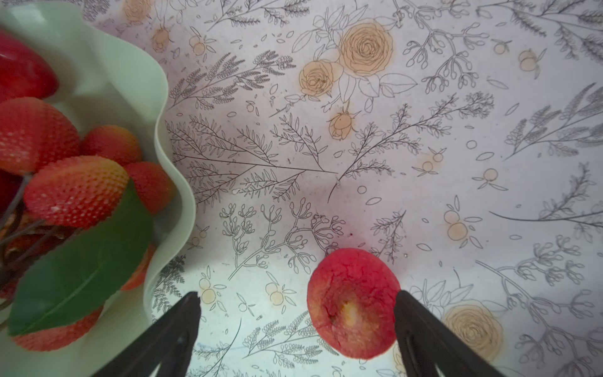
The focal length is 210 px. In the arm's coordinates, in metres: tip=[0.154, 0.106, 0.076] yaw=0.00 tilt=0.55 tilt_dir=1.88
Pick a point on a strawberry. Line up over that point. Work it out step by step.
Strawberry: at (74, 191)
Spot straight below the gripper: (311, 258)
Offset right in the image ≈ -0.108 m
Offset up in the image ≈ 0.047 m
Image right, in the arm's axes = (cos(yaw), sin(yaw)) = (cos(0.00), sin(0.00)) = (1.000, 0.000)
Image up, in the arm's axes = (-sin(yaw), cos(yaw)) = (0.000, 1.000)
Move = offset right * image right + offset up * image up = -0.108 * (1.000, 0.000) + 0.047 * (0.000, 1.000) = (-0.108, 0.047) m
Goal = tip + move = (0.154, 0.106) + (-0.108, 0.047) = (0.046, 0.153) m
Distance to move = sqrt((-0.108)^2 + 0.047^2) = 0.118 m
Lined up before moving (within 0.02 m)? 0.118 >= 0.02, so no
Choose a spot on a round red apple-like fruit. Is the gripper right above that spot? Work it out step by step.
Round red apple-like fruit: at (352, 286)
Spot straight below the gripper: (311, 258)
Offset right in the image ≈ 0.027 m
Offset up in the image ≈ 0.002 m
Image right, in the arm's axes = (cos(yaw), sin(yaw)) = (cos(0.00), sin(0.00)) = (1.000, 0.000)
Image up, in the arm's axes = (-sin(yaw), cos(yaw)) = (0.000, 1.000)
Move = offset right * image right + offset up * image up = 0.027 * (1.000, 0.000) + 0.002 * (0.000, 1.000) = (0.027, 0.002) m
Goal = tip + move = (0.154, 0.106) + (0.027, 0.002) = (0.181, 0.108) m
Distance to move = sqrt(0.027^2 + 0.002^2) = 0.027 m
Lined up (within 0.02 m)? 0.027 >= 0.02, so no
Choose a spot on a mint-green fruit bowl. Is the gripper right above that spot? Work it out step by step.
Mint-green fruit bowl: at (114, 83)
Spot straight below the gripper: (311, 258)
Offset right in the image ≈ -0.132 m
Offset up in the image ≈ 0.119 m
Image right, in the arm's axes = (cos(yaw), sin(yaw)) = (cos(0.00), sin(0.00)) = (1.000, 0.000)
Image up, in the arm's axes = (-sin(yaw), cos(yaw)) = (0.000, 1.000)
Move = offset right * image right + offset up * image up = -0.132 * (1.000, 0.000) + 0.119 * (0.000, 1.000) = (-0.132, 0.119) m
Goal = tip + move = (0.154, 0.106) + (-0.132, 0.119) = (0.022, 0.225) m
Distance to move = sqrt((-0.132)^2 + 0.119^2) = 0.178 m
Lined up (within 0.02 m)? 0.178 >= 0.02, so no
